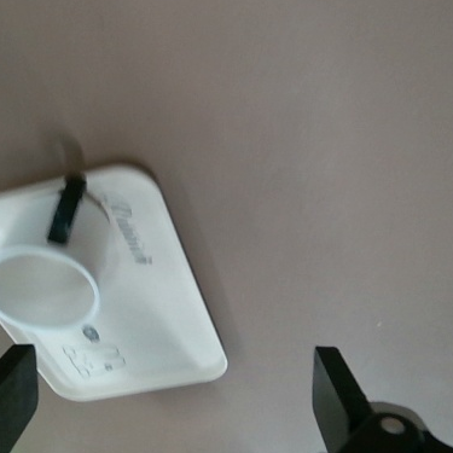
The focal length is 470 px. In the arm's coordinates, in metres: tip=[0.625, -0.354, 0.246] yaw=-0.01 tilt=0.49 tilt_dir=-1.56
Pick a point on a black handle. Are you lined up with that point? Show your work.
Black handle: at (73, 192)
Going straight down, the gripper lands at: (184, 103)
Gap right in the image ≈ -0.087 m
Gap up in the image ≈ -0.051 m
Image right, in the arm's axes = (cos(yaw), sin(yaw)) = (cos(-0.01), sin(-0.01)) = (1.000, -0.010)
Image up, in the arm's axes = (-sin(yaw), cos(yaw)) = (0.010, 1.000)
Move = gap right × image right + gap up × image up = -0.087 × (1.000, -0.010) + (-0.051) × (0.010, 1.000) = (-0.088, -0.050) m
New position = tip + move = (0.625, -0.354) + (-0.088, -0.050) = (0.537, -0.404) m
Length of the move = √((-0.088)² + (-0.050)²) = 0.101 m
Lined up (within 0.02 m)? 0.101 ≥ 0.02, so no
